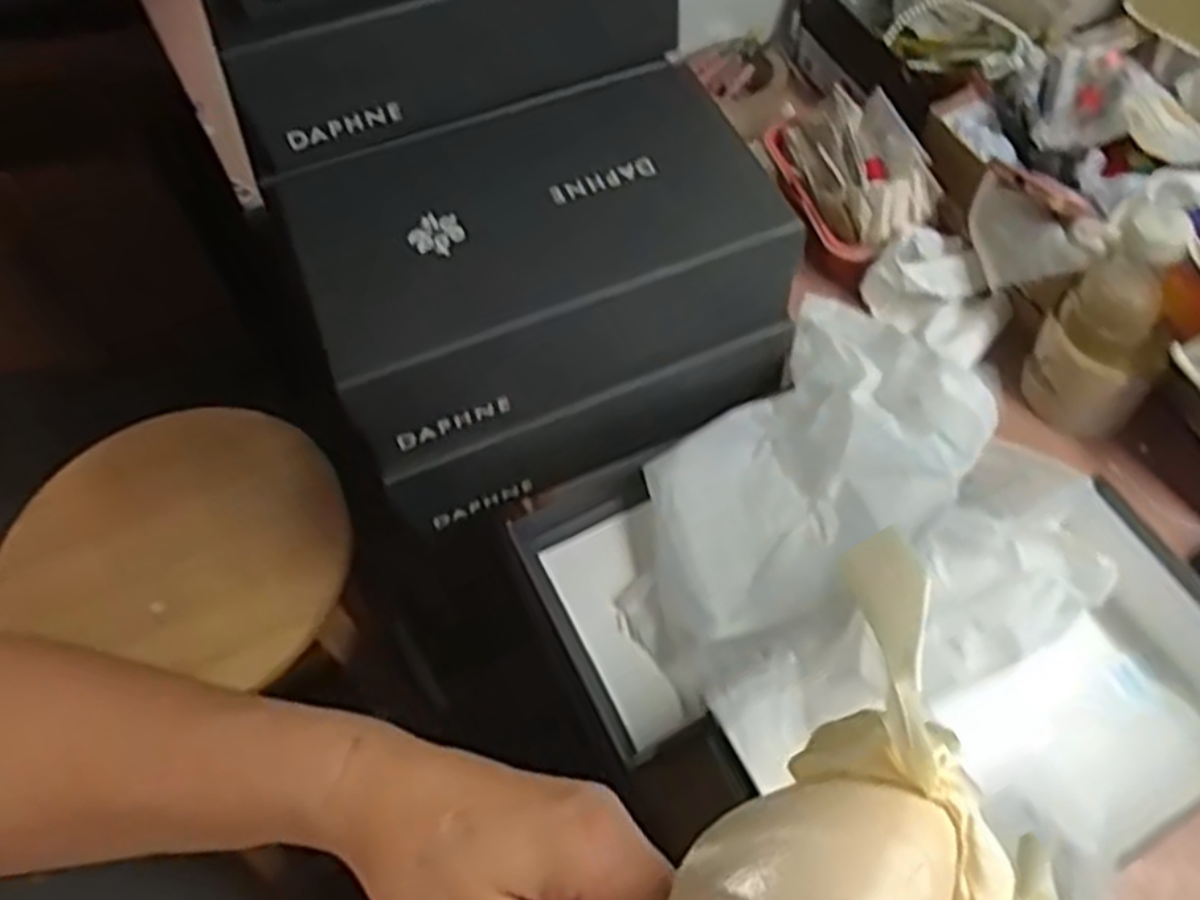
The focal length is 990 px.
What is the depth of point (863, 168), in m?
0.799
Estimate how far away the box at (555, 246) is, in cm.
66.7
